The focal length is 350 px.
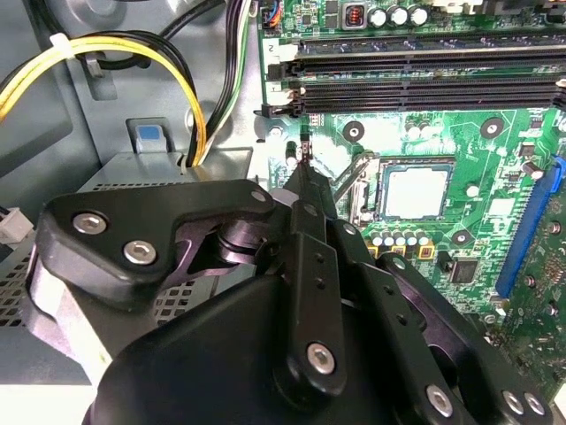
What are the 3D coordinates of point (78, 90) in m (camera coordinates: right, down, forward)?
(-0.117, -0.068, 0.198)

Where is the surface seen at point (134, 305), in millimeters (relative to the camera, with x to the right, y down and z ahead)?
(-30, 19, 71)

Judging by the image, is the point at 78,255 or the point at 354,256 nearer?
the point at 78,255

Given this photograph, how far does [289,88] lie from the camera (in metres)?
0.17

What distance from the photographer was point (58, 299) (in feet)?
0.23

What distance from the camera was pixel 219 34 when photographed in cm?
18.0

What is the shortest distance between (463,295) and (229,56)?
0.754ft

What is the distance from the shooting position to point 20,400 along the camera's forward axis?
93 millimetres

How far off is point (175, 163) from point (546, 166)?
0.21 meters

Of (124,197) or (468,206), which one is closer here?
(124,197)

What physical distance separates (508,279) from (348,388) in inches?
8.67

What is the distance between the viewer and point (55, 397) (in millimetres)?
92

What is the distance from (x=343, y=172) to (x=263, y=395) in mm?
162

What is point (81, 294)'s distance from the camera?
0.07 meters

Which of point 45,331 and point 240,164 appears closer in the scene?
point 45,331

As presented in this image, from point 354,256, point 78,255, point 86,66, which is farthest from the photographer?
point 86,66

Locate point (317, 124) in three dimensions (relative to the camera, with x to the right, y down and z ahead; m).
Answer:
(0.020, -0.047, 0.194)

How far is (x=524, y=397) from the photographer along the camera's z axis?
83 mm

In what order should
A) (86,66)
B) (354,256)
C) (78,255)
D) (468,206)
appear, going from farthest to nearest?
(468,206), (86,66), (354,256), (78,255)

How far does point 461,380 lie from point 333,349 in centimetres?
4.8

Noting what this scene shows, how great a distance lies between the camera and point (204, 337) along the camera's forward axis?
6.7 centimetres

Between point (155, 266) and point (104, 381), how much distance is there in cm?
2.3

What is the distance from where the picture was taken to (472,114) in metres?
0.19
